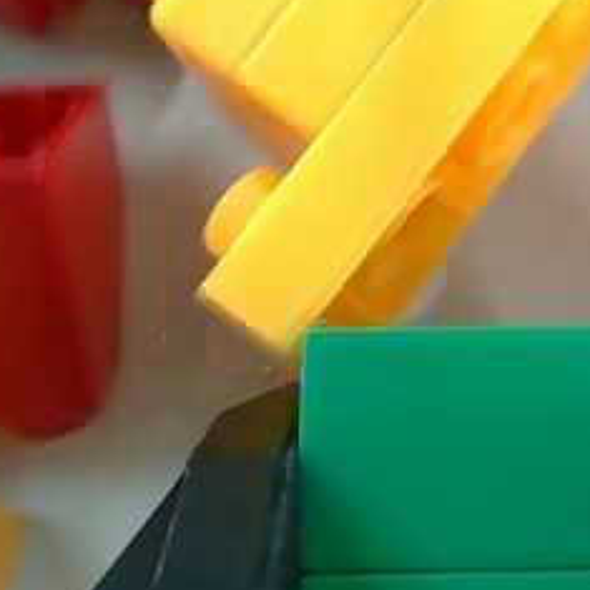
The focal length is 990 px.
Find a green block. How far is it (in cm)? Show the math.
Position in the image: (478, 450)
Opposite edges: (501, 329), (506, 568)
Span in pixels = √((506 − 501)² + (568 − 329)²) = 239 px
True span ≈ 2.0 cm
Distance from the camera = focal length × true span ÷ span in pixels = 990 × 2.0 ÷ 239 = 8.3 cm
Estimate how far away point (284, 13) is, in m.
0.09
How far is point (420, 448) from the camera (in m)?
0.08
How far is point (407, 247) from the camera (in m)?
0.11
